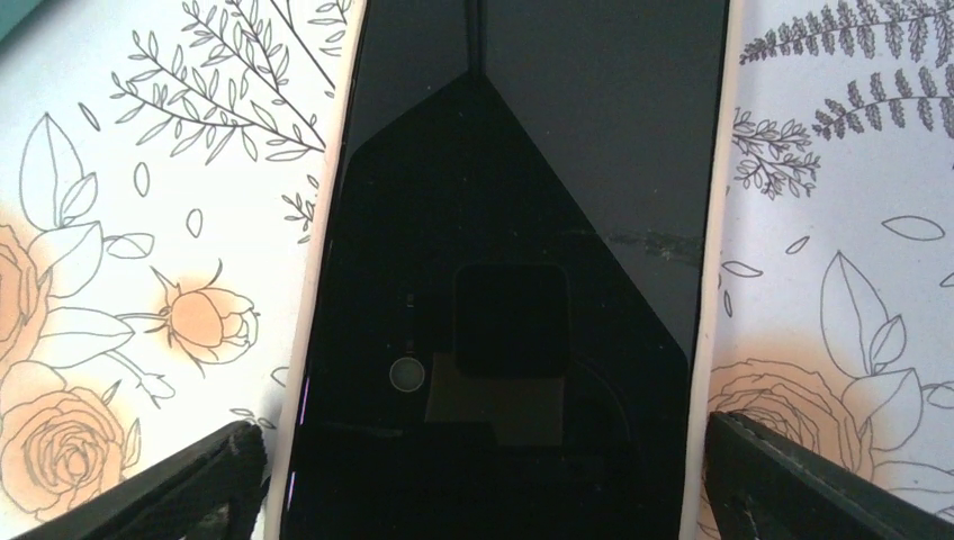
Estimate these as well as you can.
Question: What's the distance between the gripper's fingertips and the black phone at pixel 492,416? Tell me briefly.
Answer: Distance is 0.007 m.

